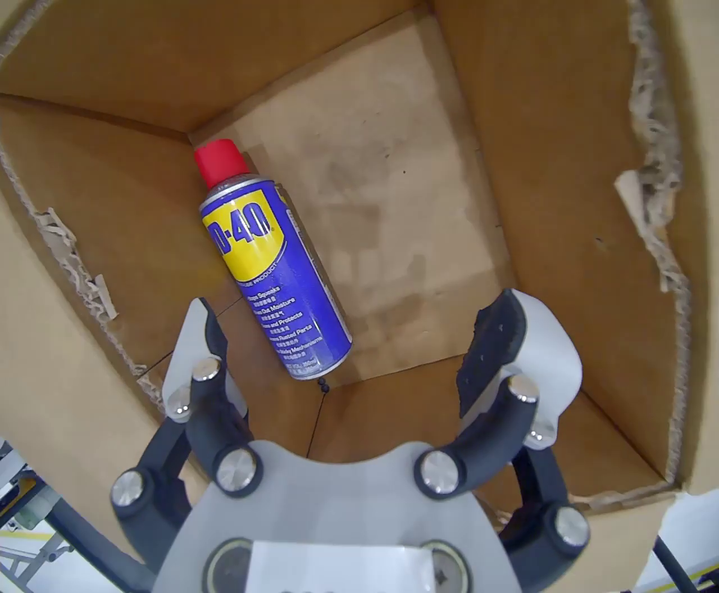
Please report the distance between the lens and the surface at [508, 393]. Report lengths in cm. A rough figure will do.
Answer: 7 centimeters
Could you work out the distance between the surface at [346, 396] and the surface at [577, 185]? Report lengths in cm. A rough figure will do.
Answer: 25 centimeters
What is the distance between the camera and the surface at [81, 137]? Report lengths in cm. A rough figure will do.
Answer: 13 centimeters
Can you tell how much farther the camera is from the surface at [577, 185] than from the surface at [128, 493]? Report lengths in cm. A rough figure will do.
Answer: 5 centimeters
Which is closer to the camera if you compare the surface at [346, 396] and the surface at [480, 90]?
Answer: the surface at [480, 90]
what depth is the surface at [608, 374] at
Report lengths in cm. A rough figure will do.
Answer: 14 centimeters
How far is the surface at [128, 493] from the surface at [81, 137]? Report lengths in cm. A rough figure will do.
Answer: 18 centimeters
